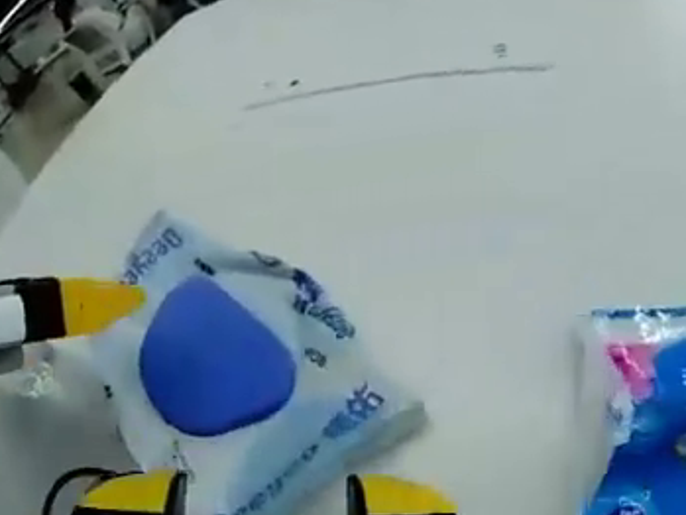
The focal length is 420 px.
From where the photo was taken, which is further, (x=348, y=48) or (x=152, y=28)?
(x=152, y=28)

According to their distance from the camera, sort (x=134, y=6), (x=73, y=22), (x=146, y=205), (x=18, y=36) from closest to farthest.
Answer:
(x=146, y=205)
(x=73, y=22)
(x=134, y=6)
(x=18, y=36)

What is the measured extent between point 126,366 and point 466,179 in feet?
0.769

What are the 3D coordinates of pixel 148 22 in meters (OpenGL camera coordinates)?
(-1.370, 1.848, -2.546)

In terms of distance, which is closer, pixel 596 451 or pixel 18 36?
pixel 596 451

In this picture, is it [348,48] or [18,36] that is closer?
[348,48]

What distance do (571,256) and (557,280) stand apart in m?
0.016

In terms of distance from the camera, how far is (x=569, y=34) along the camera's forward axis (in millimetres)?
305

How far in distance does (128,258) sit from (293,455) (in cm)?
18.5

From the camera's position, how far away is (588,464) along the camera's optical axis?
12.8 centimetres

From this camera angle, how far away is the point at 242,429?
0.173 metres

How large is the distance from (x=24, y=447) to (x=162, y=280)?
0.570 ft

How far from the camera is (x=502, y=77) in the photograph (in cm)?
29.0

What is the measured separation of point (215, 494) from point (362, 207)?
0.178 metres

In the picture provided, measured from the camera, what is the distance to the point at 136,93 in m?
0.602

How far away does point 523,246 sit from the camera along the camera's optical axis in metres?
0.199

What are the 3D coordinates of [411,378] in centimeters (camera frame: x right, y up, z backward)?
(3.2, -5.2, -17.7)

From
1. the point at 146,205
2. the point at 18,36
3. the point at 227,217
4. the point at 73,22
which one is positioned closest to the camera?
the point at 227,217

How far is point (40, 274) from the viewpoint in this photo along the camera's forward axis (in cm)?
35.3

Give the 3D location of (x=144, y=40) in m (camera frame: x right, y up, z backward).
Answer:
(-1.379, 1.671, -2.530)

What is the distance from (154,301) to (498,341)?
204 millimetres

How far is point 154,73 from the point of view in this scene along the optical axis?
0.634m

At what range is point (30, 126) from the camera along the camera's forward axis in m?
3.936
